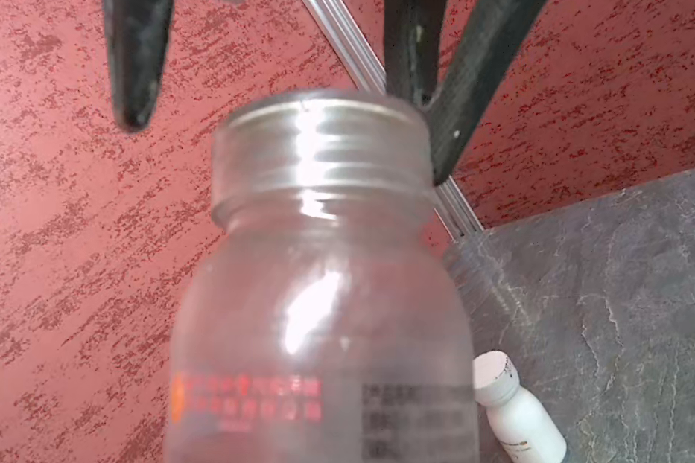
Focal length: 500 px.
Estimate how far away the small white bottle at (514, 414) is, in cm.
30.0
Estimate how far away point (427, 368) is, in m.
0.07
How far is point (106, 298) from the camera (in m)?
0.48
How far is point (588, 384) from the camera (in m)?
0.36
